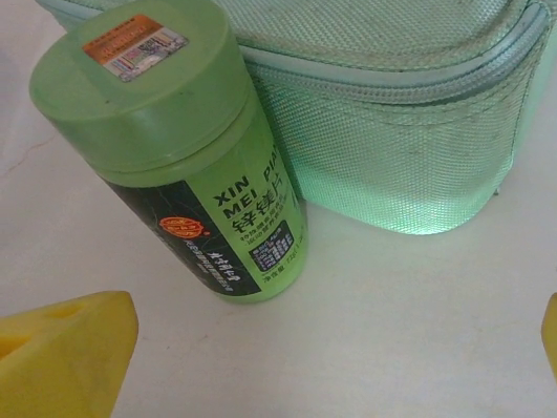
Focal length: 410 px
**From the camera's view, the space between the mint-green pouch at (397,35) and the green bottle at (145,87) lies on which side of the green bottle at (145,87), right or left?
1) left
2) right**
2

**Someone told to hand over the right one of the green bottle at (145,87) and the mint-green pouch at (397,35), as seen in this photo, gives the green bottle at (145,87). Was that wrong?
1) no
2) yes**
2

